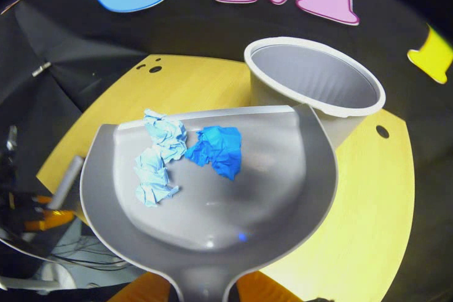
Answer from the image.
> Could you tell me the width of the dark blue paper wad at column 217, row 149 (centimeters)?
4.3 cm.
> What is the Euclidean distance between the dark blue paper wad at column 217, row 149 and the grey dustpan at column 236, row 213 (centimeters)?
6.1 cm.
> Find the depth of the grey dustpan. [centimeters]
14.6 cm.
